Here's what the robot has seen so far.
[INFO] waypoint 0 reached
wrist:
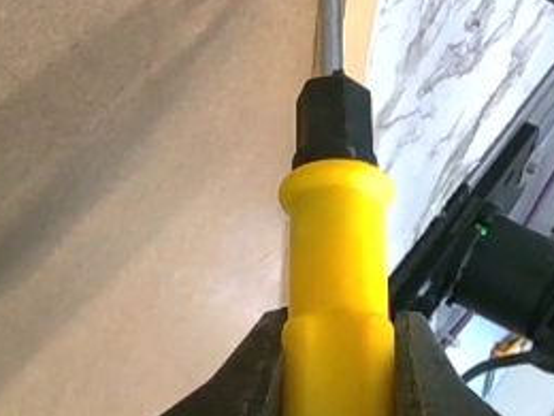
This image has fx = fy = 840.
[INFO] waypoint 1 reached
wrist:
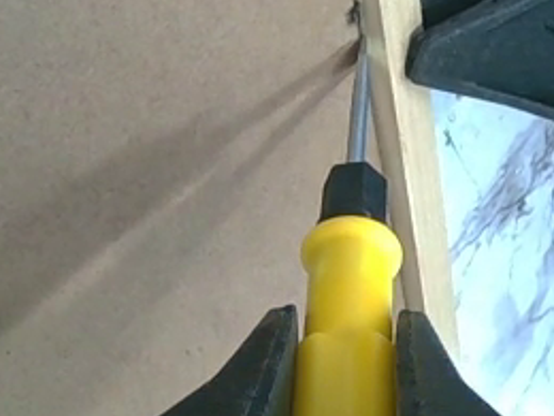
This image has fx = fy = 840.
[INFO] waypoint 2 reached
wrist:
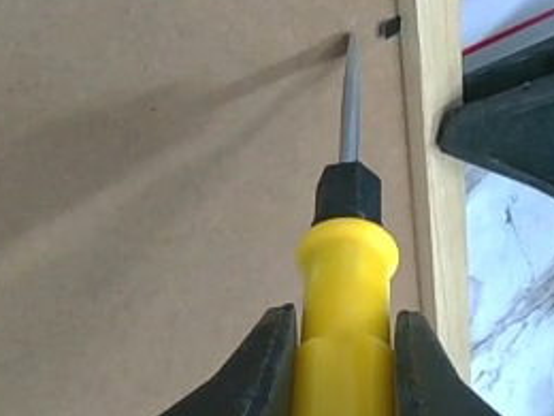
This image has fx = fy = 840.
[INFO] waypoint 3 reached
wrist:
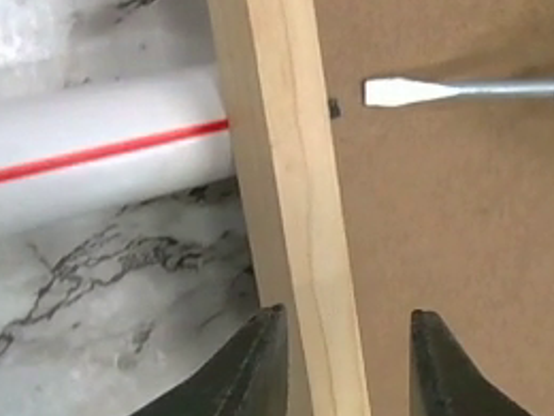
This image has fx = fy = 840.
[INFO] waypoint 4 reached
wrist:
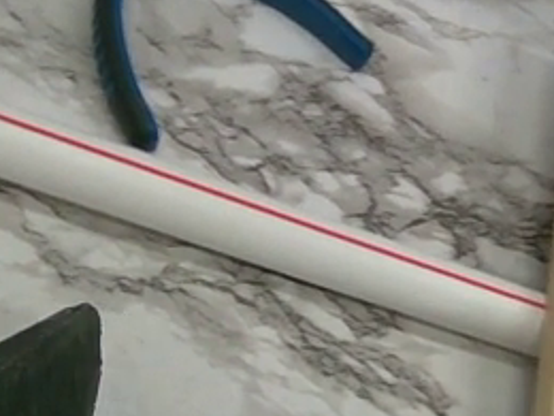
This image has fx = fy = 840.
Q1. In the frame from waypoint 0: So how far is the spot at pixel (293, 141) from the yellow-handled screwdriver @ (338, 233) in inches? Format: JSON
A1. {"answer_in": 4.0}

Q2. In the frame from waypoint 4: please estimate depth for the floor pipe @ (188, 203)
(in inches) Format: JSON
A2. {"answer_in": 11.7}

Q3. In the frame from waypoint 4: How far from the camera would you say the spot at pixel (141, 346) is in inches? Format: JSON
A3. {"answer_in": 11.5}

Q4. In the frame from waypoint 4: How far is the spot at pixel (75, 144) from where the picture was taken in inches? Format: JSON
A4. {"answer_in": 11.6}

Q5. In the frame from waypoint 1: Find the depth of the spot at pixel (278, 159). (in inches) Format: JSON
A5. {"answer_in": 7.8}

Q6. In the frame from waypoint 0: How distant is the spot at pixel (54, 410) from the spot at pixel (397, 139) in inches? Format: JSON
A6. {"answer_in": 8.1}

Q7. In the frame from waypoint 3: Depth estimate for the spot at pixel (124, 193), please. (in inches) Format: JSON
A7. {"answer_in": 6.7}

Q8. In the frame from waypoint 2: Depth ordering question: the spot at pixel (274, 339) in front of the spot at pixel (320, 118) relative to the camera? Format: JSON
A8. {"answer": true}

